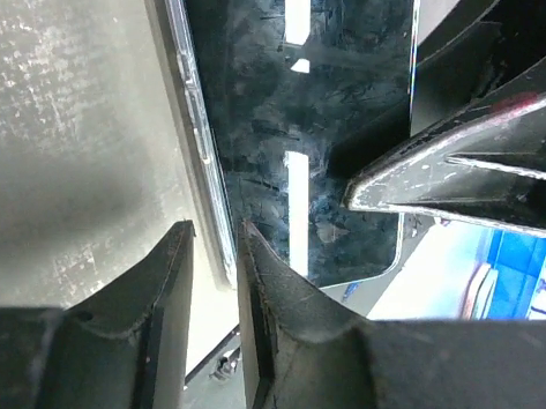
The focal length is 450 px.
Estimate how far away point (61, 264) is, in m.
0.133
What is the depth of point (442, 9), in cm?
31.0
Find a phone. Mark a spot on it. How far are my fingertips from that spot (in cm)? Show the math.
Where the fingertips would meet: at (213, 232), depth ≈ 14.9 cm
Phone: at (292, 5), depth ≈ 13.0 cm
Ahead = object depth − fingertip depth = 13.0 − 14.9 = -1.9 cm
Right of the fingertips ≈ 2.3 cm
Down from the fingertips ≈ -6.8 cm
Distance = √(ahead² + right² + down²) = √((-1.9)² + 2.3² + (-6.8)²) = 7.4 cm
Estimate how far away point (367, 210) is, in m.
0.175
